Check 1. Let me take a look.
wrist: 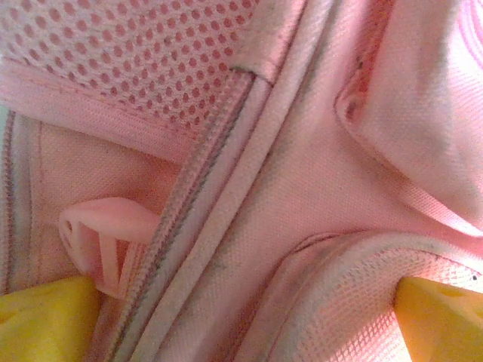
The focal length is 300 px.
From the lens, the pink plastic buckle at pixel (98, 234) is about 3.5 in away.
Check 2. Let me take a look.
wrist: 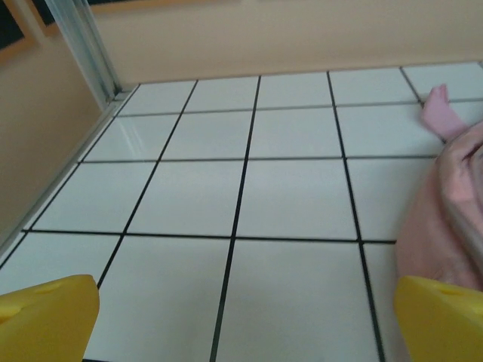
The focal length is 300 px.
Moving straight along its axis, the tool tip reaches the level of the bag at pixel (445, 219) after 3.1 in.
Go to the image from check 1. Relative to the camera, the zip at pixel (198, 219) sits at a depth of 3.4 in.
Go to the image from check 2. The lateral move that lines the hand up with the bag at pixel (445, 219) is 4.7 in to the right.
